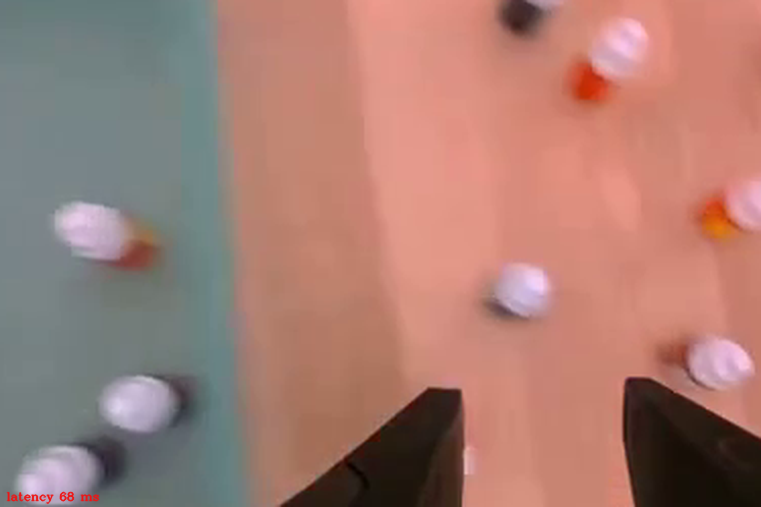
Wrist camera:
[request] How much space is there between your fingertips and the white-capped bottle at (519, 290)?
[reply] About 4.7in.
